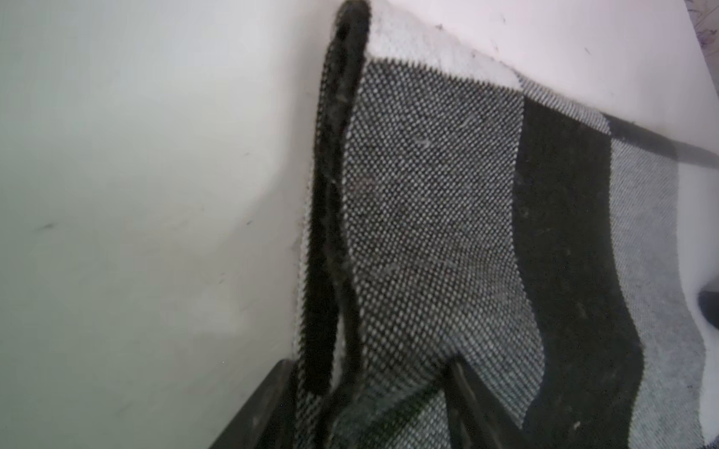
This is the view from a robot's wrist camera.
Need depth of pixel (x=641, y=223) from the camera.
The camera is 7.2in from pixel (x=641, y=223).
I need to know which is nearer the camera, pixel (x=580, y=253) or pixel (x=98, y=36).
Pixel (x=98, y=36) is closer to the camera.
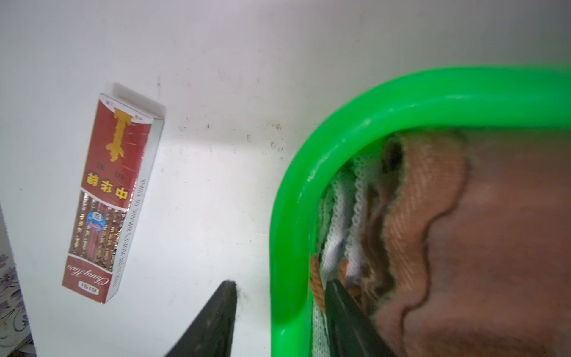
Need depth of pixel (x=343, y=295) from the camera.
The camera is 3.2in from pixel (x=343, y=295).
I need to know which is nearer the camera, pixel (x=147, y=146) or pixel (x=392, y=14).
Pixel (x=392, y=14) is closer to the camera.
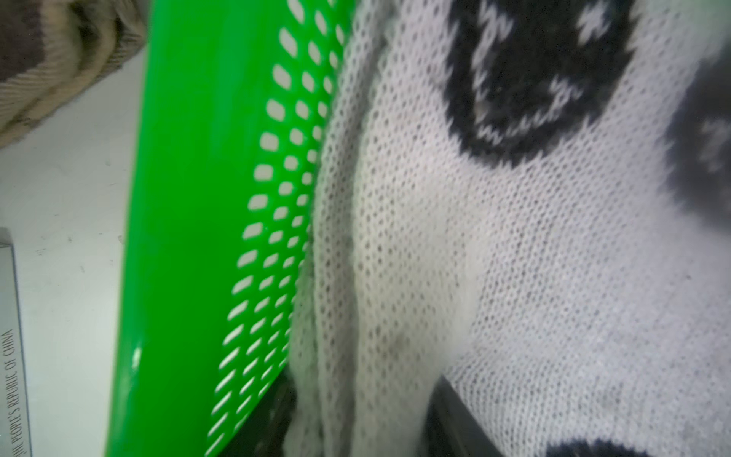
Need depth of pixel (x=297, y=408) from the camera.
The camera is 3.1in from pixel (x=297, y=408).
I need to know which is nearer the camera, pixel (x=490, y=395) or pixel (x=477, y=40).
Pixel (x=477, y=40) is closer to the camera.
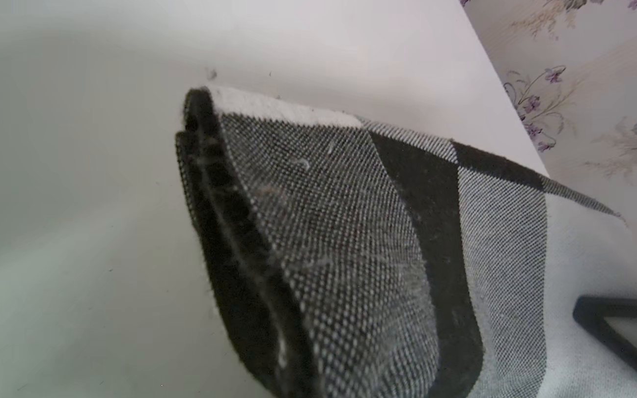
Need depth of pixel (x=403, y=55) from the camera.
The camera is 13.2in from pixel (x=403, y=55).
I need to know which is nearer the camera, pixel (x=456, y=51) or pixel (x=561, y=212).
Pixel (x=561, y=212) is closer to the camera.
